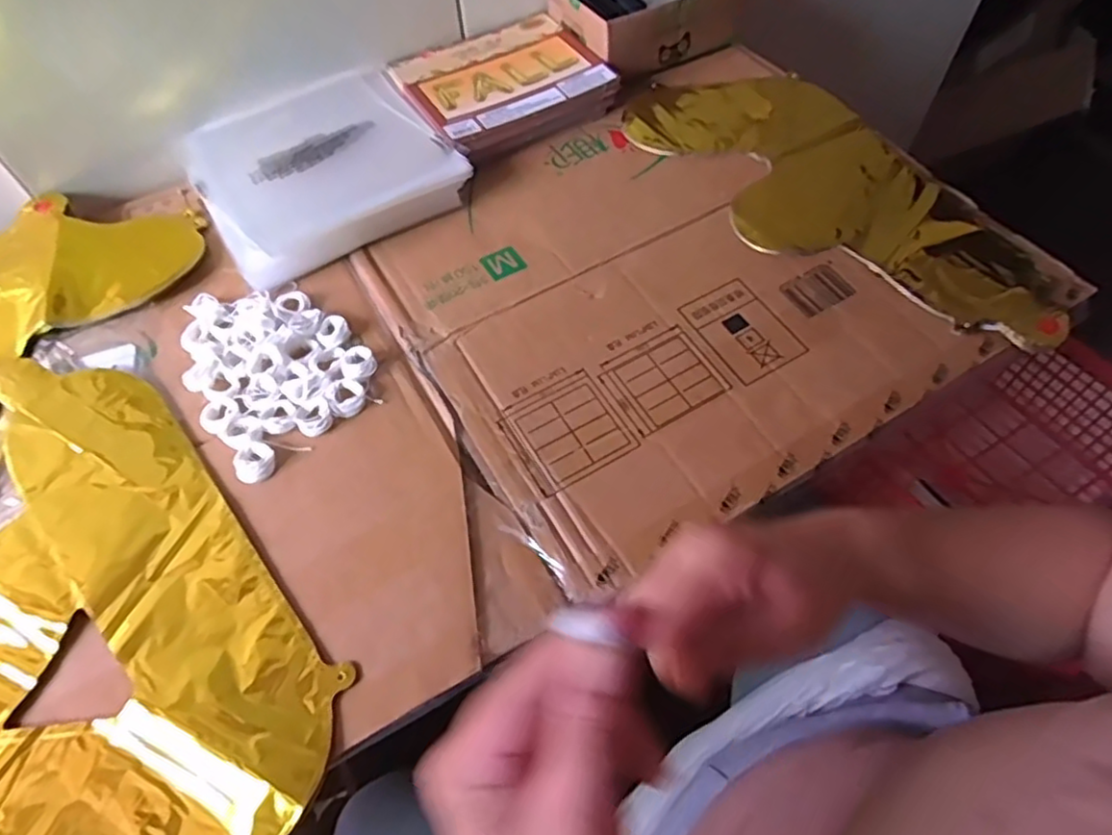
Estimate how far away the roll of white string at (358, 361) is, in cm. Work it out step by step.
Edges: (339, 363), (376, 363)
Actual span ~ 2.9 cm
Span in the image = 376 - 339 = 37 px
Focal length ~ 660 px
Distance = focal length * actual span / span in the image = 660 * 2.9 / 37 = 51.7 cm
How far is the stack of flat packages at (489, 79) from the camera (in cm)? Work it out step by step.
Edges: (424, 119), (603, 59)
Actual span ~ 19.8 cm
Span in the image = sqrt((603 - 424)**2 + (119 - 59)**2) = 189 px
Distance = focal length * actual span / span in the image = 660 * 19.8 / 189 = 69.1 cm
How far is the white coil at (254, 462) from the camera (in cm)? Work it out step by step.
Edges: (254, 440), (254, 483)
Actual span ~ 3.1 cm
Span in the image = 483 - 440 = 43 px
Distance = focal length * actual span / span in the image = 660 * 3.1 / 43 = 47.6 cm
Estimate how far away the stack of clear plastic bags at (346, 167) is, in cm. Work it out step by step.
Edges: (231, 258), (465, 156)
Actual span ~ 24.3 cm
Span in the image = sqrt((465 - 231)**2 + (258 - 156)**2) = 255 px
Distance = focal length * actual span / span in the image = 660 * 24.3 / 255 = 62.9 cm
